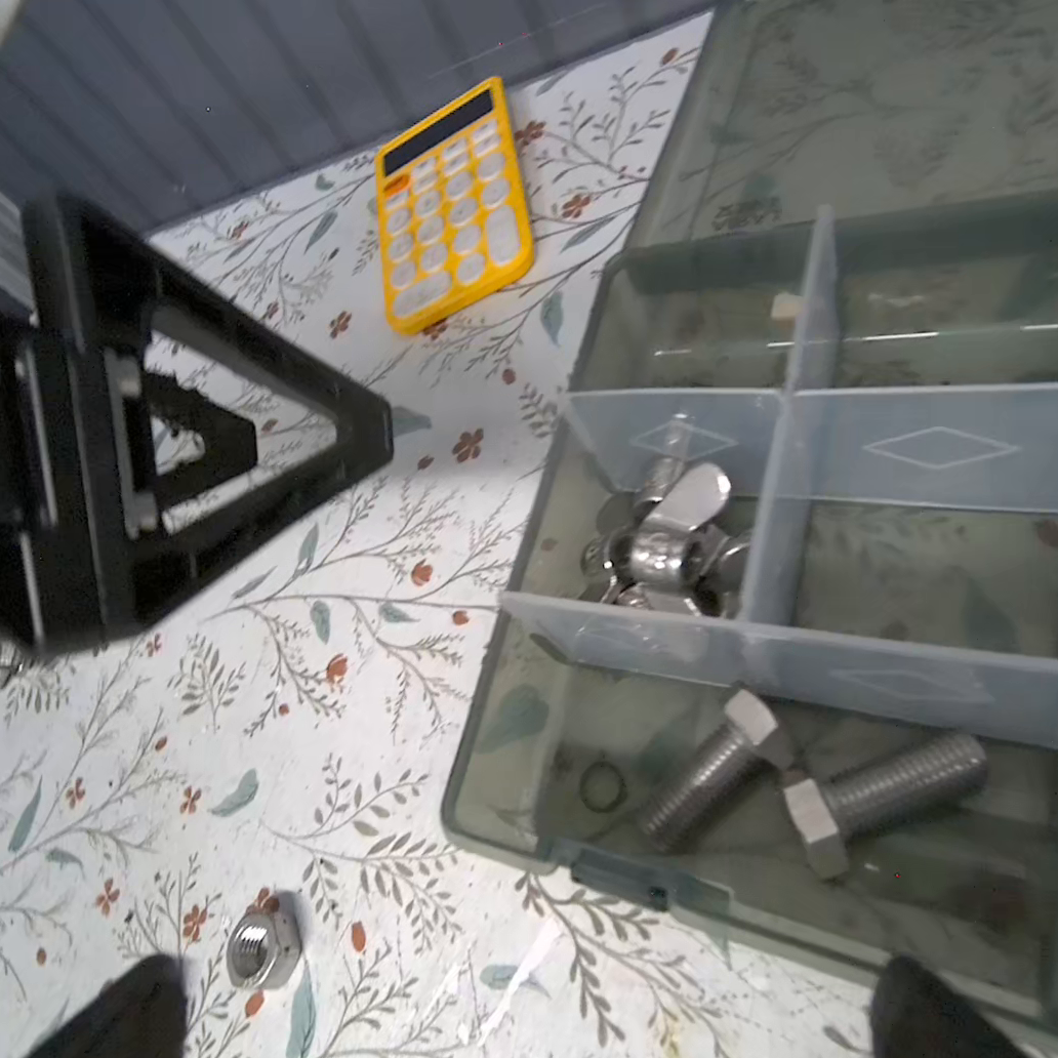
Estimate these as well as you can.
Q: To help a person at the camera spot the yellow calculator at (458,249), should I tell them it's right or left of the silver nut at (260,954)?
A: Right.
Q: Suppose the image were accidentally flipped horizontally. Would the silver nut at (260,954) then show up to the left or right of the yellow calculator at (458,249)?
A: Right.
